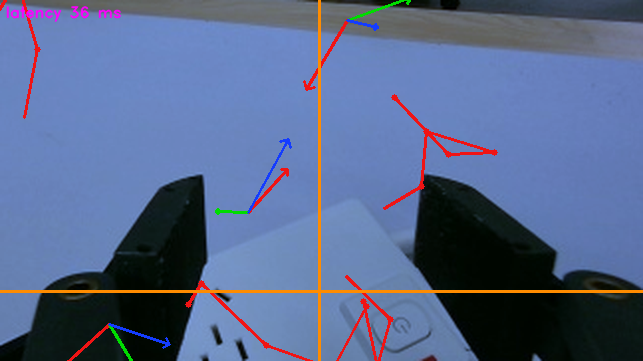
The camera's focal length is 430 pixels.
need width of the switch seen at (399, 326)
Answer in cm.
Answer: 1.8 centimetres
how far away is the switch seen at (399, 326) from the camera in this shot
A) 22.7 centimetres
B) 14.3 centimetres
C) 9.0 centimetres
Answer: B
